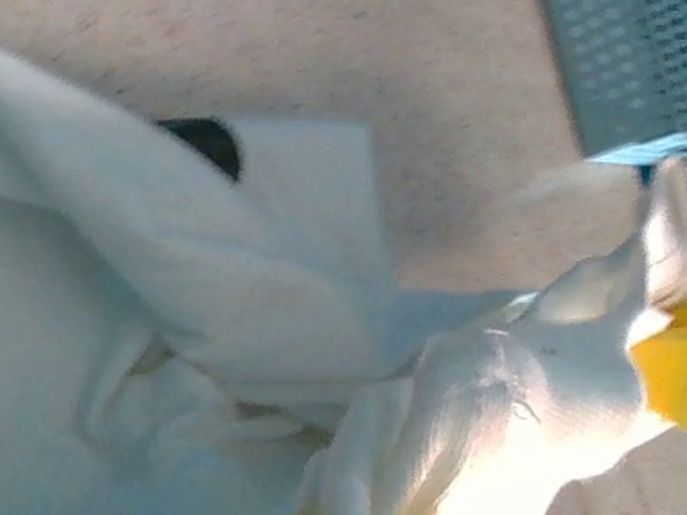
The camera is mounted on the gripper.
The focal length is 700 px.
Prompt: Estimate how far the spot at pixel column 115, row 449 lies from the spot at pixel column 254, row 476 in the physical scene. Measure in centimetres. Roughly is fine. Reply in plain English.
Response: roughly 5 centimetres

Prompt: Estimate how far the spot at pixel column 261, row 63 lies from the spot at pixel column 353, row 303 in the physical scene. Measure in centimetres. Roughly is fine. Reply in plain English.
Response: roughly 14 centimetres

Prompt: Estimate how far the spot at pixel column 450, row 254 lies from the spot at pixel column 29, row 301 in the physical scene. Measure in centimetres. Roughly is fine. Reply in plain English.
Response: roughly 25 centimetres

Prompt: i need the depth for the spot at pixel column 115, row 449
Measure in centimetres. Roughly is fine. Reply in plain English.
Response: 22 centimetres from the camera.

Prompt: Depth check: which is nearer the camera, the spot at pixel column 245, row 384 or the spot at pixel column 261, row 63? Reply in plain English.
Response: The spot at pixel column 245, row 384 is closer.

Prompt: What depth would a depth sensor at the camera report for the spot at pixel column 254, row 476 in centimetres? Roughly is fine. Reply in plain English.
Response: The camera is 24 centimetres from the spot at pixel column 254, row 476.

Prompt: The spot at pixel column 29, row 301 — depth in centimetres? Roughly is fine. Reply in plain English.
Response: It's roughly 22 centimetres from the lens.

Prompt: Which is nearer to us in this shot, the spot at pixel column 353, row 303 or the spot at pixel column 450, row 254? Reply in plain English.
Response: That's the spot at pixel column 353, row 303.

